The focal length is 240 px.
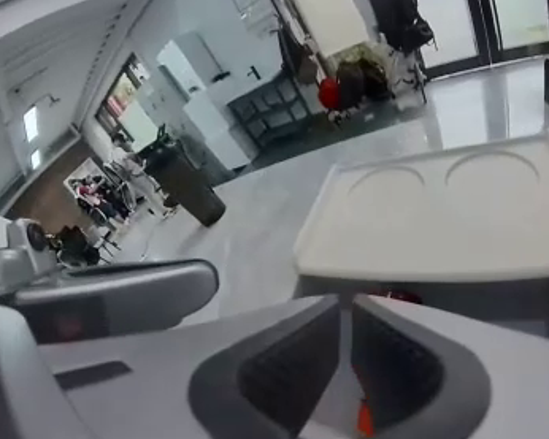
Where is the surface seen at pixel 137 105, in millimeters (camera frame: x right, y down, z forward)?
(-2560, -1890, 3960)

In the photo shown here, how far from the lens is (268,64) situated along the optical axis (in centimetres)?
221.0

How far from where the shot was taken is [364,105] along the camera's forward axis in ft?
7.095

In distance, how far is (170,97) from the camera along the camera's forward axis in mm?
2663

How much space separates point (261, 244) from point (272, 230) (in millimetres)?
30

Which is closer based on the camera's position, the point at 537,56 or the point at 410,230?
the point at 410,230

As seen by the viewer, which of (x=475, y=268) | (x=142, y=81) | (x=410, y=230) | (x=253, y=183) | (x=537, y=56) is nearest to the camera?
(x=475, y=268)

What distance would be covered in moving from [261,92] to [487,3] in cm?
232.9

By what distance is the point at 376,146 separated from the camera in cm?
39.2

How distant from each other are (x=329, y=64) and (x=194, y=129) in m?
1.800

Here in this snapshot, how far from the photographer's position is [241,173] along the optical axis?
2.902 meters

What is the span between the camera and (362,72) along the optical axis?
6.178ft

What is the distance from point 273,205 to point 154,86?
9.944ft

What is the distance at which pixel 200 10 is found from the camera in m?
2.033

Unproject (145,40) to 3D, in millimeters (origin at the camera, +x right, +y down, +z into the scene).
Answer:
(-1883, -2220, 2646)

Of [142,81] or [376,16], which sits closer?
[376,16]

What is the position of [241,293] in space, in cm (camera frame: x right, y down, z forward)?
(-4.8, 10.5, 35.2)

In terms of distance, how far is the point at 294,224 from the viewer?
0.386 meters

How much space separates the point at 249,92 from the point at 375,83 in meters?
1.262

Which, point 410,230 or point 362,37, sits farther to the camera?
point 362,37

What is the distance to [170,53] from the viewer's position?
88.72 inches

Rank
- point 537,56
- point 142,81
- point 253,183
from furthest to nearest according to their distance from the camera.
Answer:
point 142,81, point 537,56, point 253,183

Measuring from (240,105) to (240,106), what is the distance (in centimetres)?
3.8
